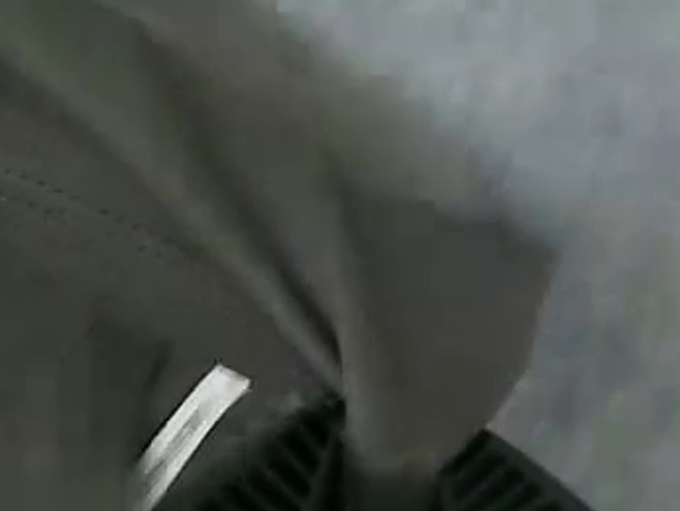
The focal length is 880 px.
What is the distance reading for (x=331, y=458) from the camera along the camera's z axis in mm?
118

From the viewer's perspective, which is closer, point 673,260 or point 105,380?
point 105,380

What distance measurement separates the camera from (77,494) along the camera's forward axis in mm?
215

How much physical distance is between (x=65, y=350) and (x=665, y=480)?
18.9cm

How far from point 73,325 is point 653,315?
6.86 inches

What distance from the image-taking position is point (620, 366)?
0.28 meters

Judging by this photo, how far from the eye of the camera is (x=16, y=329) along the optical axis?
8.37 inches

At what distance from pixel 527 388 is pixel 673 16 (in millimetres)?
129

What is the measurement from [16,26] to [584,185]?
0.16m

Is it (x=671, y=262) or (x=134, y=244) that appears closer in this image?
(x=134, y=244)

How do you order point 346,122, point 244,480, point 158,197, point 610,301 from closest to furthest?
point 244,480 → point 158,197 → point 346,122 → point 610,301

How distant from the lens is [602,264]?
0.893ft

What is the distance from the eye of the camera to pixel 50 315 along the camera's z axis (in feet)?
0.70

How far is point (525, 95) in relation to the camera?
0.26 meters

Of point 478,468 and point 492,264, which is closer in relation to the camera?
point 478,468

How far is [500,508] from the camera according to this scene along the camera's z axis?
0.340ft

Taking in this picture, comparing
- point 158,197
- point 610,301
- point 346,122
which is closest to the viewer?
point 158,197

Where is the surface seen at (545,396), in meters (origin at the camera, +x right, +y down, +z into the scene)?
(0.063, 0.043, 0.268)

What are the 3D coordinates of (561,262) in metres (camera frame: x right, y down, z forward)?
(0.068, 0.002, 0.268)

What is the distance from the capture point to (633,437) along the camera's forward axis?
277mm

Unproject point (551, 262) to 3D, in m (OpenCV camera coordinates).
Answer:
(0.065, 0.002, 0.266)

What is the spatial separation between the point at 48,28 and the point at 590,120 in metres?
0.16

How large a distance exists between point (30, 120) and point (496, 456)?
13.2cm
